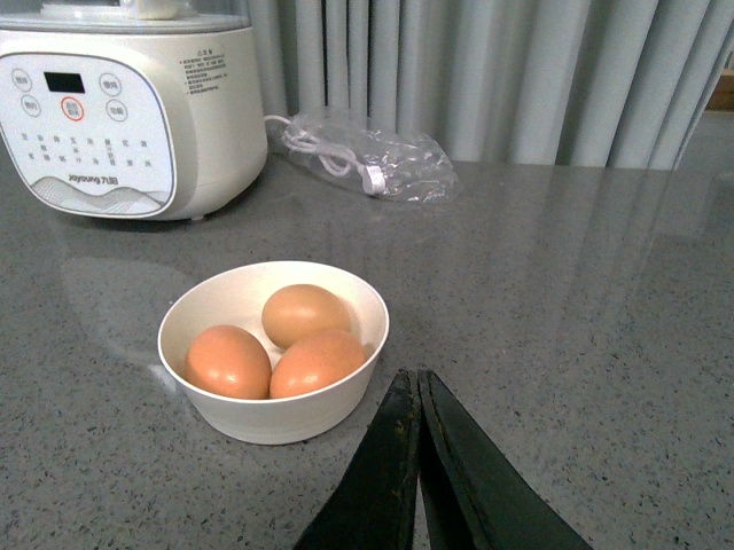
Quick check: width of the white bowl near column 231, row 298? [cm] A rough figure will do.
11 centimeters.
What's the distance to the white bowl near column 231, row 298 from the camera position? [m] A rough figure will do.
0.28 meters.
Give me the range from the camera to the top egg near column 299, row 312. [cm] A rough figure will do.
26 centimeters.
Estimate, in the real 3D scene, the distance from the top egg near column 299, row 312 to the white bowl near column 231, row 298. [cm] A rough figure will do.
5 centimeters.
